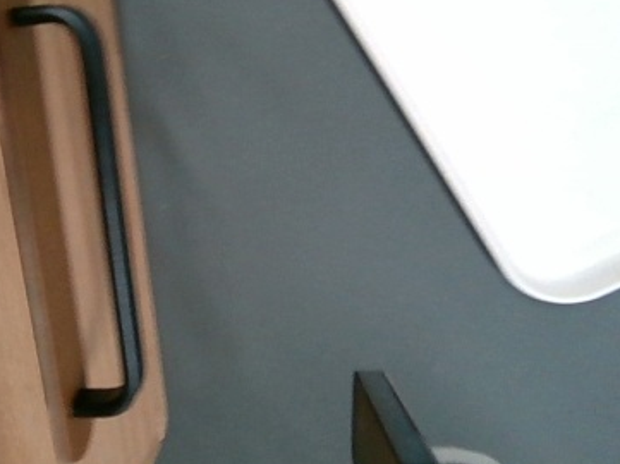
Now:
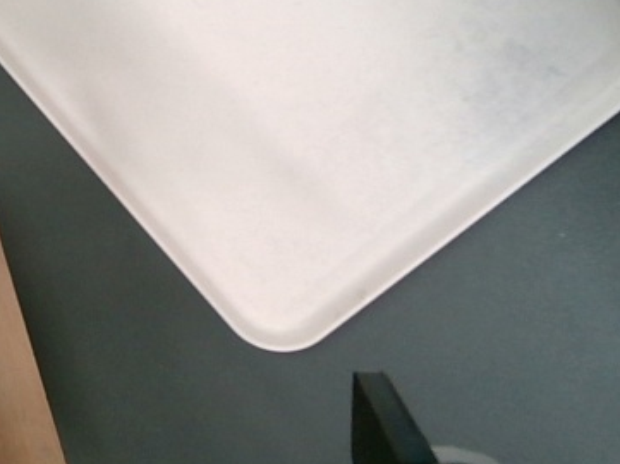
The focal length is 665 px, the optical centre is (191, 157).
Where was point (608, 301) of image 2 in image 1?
out of view
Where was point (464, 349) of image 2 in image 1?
out of view
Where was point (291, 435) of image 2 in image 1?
[534, 388]
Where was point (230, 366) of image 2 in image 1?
[486, 310]
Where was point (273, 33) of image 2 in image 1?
out of view
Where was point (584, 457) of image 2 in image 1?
out of view
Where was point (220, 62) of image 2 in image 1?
out of view
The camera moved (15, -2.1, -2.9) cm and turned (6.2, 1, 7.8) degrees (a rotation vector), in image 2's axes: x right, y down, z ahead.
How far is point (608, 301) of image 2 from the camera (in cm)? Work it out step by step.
In image 1: out of view, so can't triangulate
Depth ≈ 35.3 cm
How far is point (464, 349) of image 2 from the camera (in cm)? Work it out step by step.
In image 1: out of view, so can't triangulate
Depth ≈ 37.0 cm
